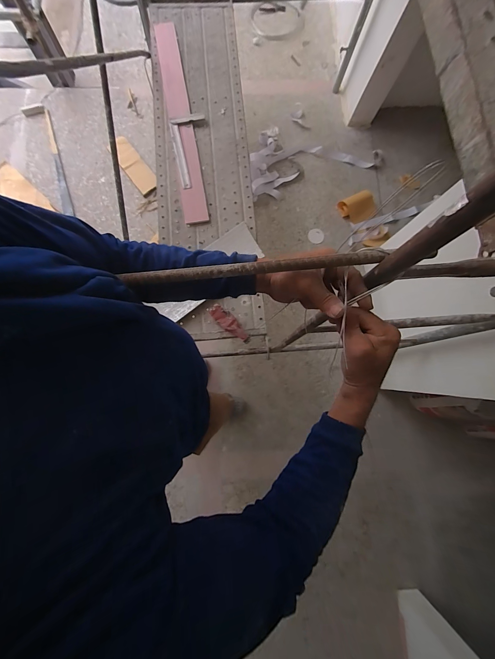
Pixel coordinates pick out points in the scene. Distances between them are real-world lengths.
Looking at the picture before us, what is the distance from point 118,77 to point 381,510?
310.6cm

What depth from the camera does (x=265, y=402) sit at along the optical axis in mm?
1589

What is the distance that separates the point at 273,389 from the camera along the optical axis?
160.2 cm

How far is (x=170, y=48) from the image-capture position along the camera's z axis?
1.300 m

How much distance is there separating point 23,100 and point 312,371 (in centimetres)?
261.6

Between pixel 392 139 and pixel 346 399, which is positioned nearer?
pixel 346 399

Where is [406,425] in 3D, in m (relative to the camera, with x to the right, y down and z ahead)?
(0.866, 0.526, 1.600)

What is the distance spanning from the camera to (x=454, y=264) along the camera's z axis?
0.352 m

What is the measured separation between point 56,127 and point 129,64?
71.0 centimetres

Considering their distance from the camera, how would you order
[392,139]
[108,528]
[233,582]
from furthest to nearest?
[392,139] → [233,582] → [108,528]

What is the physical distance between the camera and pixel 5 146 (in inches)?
62.30

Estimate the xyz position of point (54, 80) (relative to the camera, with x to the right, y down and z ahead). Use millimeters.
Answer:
(-1287, -1658, 1685)

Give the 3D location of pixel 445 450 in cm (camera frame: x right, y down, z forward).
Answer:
(102.5, 62.5, 152.9)

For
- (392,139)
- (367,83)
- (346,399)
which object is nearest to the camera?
(346,399)

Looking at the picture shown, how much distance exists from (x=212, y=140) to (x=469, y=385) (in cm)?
142.7

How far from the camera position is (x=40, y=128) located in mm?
1639

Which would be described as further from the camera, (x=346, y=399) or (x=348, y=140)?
(x=348, y=140)

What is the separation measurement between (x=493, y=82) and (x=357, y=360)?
43.9 cm

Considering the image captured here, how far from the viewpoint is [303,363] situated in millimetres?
1619

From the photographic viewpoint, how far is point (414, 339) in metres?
1.138

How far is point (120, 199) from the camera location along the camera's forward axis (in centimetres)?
94.6

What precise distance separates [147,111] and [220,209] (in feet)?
4.112

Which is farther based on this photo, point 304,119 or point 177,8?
point 304,119
